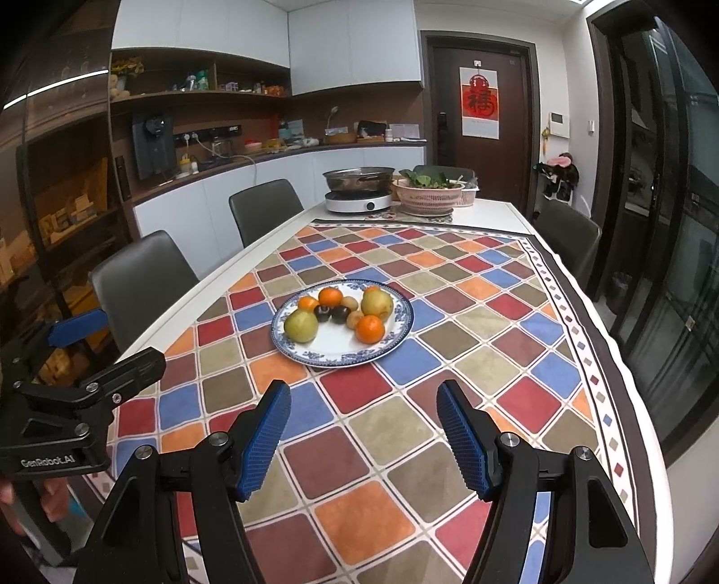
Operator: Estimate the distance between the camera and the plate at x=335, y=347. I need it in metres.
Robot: About 0.378 m
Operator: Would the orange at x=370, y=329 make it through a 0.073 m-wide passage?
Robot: Yep
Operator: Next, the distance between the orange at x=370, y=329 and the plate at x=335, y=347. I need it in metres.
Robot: About 0.056 m
